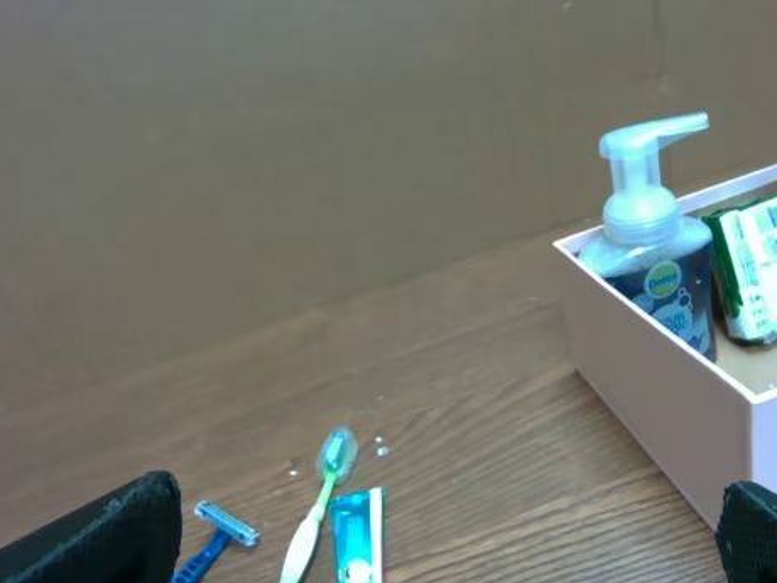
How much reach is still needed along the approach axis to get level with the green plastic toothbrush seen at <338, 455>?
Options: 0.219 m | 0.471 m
0.219 m
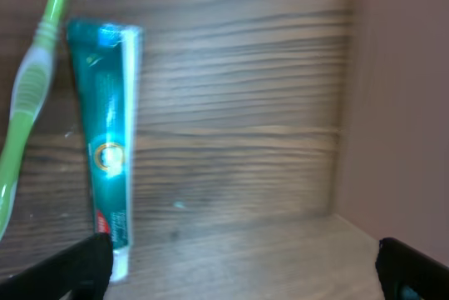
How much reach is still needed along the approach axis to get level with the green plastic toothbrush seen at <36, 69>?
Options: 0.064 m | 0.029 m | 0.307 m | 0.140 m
0.064 m
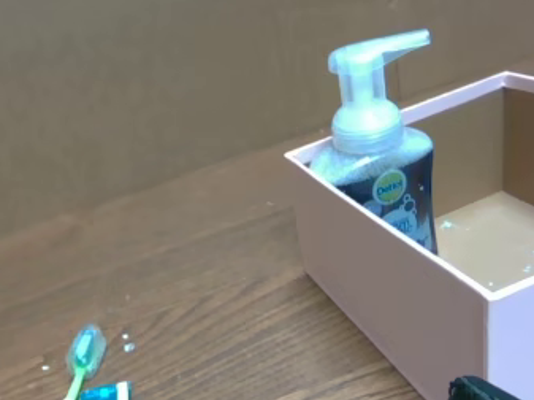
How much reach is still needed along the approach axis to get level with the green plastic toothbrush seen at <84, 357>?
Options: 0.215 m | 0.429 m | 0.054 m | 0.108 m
0.215 m
